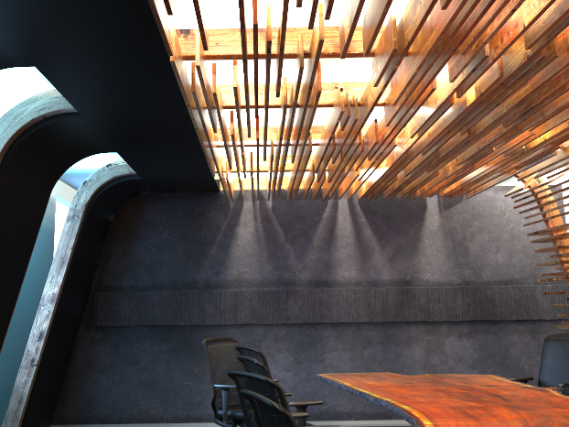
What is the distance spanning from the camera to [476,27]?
13.8 feet

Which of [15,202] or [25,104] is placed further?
[15,202]

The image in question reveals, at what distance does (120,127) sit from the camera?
6.80 meters

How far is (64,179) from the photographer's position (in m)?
13.0

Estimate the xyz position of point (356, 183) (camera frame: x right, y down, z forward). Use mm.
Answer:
(900, -380, 10195)

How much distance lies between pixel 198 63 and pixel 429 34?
1.33m

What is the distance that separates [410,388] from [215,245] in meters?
4.41

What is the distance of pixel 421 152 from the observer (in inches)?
299

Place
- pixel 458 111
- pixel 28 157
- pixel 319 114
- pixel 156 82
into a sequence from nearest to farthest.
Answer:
1. pixel 156 82
2. pixel 458 111
3. pixel 28 157
4. pixel 319 114

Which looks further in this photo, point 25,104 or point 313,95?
point 25,104

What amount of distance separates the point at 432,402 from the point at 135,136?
3302mm

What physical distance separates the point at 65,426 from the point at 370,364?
13.3 ft

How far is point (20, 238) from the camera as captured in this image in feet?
24.1

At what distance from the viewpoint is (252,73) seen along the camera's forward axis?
280 inches

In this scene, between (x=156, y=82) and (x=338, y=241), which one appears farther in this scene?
(x=338, y=241)

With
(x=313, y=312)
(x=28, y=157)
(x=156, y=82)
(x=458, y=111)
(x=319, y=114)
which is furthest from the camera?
(x=313, y=312)

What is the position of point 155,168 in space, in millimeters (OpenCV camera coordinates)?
(-1443, -501, 8925)

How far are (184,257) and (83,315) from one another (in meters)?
1.54

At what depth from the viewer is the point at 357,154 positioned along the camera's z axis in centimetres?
781

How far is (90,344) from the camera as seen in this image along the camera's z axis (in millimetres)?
10998

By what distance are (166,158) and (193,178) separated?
143 cm

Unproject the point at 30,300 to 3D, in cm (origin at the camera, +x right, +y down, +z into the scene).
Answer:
(-361, 122, 1159)

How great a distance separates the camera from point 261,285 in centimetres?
1115
